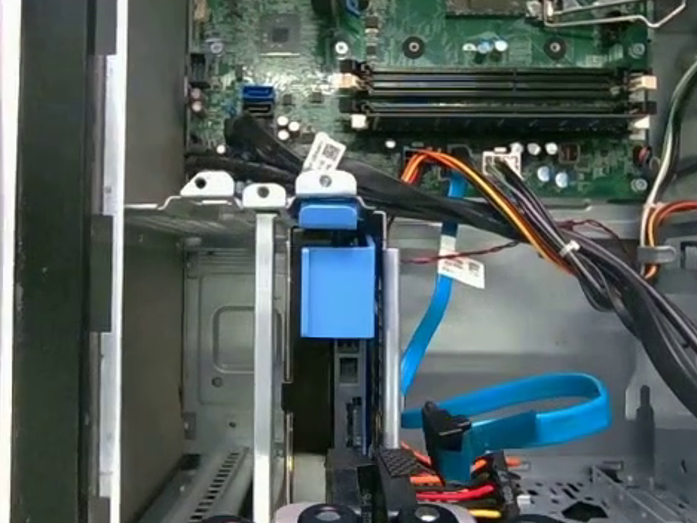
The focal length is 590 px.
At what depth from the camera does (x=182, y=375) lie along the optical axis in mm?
316

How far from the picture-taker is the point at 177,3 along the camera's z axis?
0.916 ft

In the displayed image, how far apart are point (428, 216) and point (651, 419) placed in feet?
0.454

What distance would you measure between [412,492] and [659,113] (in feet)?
0.902

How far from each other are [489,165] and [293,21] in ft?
0.423

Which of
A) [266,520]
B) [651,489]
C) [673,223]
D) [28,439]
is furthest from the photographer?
[651,489]

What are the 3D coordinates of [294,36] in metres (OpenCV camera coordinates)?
(-0.029, -0.120, 0.310)

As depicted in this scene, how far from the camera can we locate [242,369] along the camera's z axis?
32.3cm

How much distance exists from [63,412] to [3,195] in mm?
228

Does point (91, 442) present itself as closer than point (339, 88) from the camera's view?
Yes

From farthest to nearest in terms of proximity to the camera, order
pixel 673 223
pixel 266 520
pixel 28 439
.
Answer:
1. pixel 673 223
2. pixel 266 520
3. pixel 28 439

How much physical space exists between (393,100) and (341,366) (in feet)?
0.567

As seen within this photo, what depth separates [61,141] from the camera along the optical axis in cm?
15.1

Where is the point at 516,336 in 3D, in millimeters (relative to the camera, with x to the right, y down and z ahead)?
(92, 41, 328)

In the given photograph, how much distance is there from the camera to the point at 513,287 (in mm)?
329

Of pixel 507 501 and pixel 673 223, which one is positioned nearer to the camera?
pixel 507 501

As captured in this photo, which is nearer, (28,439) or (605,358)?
(28,439)

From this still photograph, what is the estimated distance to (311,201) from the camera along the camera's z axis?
0.170 meters

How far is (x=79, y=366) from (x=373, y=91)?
0.204 m

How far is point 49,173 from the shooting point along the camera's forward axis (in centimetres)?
15.1

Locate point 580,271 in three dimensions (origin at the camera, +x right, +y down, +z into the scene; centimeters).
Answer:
(9.8, 0.4, 25.2)

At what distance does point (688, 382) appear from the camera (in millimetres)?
207

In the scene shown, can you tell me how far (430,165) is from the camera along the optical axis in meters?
0.284
